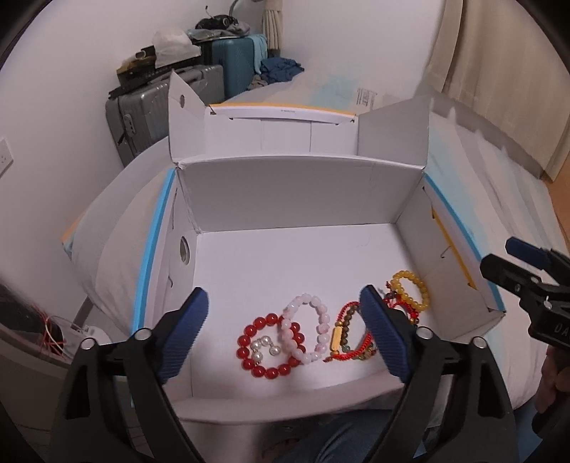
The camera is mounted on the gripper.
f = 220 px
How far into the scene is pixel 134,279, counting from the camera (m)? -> 0.259 m.
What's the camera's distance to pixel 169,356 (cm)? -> 6.3 cm.
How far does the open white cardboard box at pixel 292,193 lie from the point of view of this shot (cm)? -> 27.3 cm.
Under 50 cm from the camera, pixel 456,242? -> Yep.
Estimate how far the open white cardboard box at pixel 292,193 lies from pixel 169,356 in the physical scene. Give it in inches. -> 9.3 in.
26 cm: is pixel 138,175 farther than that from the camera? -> Yep.
